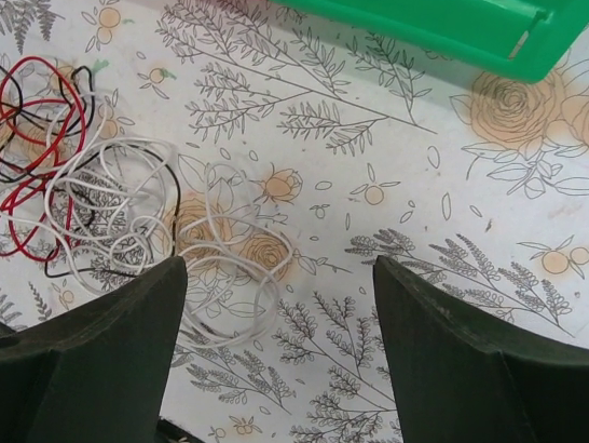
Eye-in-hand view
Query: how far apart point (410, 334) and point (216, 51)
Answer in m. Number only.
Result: 0.175
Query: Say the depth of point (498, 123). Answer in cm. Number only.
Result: 19.9
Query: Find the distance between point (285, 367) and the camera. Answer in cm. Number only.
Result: 23.0
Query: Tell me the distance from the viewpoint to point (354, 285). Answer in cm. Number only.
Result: 21.8
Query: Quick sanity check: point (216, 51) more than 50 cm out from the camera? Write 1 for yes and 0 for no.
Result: 0
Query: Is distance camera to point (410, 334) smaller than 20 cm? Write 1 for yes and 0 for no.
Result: 1
